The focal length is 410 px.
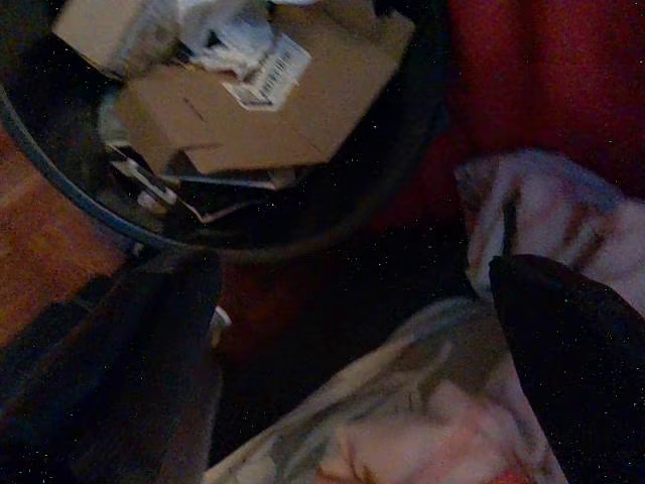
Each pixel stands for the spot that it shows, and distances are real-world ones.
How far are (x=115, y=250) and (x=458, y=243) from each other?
1.299 feet

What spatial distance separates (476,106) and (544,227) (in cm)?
10.8

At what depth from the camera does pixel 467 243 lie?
328 mm

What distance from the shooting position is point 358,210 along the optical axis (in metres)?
0.296

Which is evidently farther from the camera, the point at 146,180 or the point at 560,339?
the point at 146,180

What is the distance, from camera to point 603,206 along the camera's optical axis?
24.0 centimetres

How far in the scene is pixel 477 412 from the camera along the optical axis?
18.1 cm

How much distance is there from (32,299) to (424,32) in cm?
49.2

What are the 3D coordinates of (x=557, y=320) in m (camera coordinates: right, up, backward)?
(0.045, -0.016, -0.077)

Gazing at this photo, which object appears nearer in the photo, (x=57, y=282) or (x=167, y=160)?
(x=167, y=160)

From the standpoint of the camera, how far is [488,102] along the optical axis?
0.300m

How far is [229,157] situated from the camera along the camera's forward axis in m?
0.300

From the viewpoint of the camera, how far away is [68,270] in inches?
18.73

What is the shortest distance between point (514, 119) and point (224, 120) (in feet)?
0.723

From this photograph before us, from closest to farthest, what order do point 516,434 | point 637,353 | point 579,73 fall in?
point 637,353 < point 516,434 < point 579,73

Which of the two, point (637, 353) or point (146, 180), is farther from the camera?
point (146, 180)

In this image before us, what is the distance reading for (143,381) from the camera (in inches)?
2.58

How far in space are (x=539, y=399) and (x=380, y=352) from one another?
0.782 ft

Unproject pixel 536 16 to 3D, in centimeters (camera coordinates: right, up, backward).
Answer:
(12.1, 12.3, -22.5)

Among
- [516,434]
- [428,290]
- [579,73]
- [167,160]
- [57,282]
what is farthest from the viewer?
[57,282]

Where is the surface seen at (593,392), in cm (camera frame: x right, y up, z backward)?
(4.5, -2.6, -6.7)

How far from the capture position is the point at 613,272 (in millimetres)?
219

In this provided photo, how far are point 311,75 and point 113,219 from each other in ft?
0.637
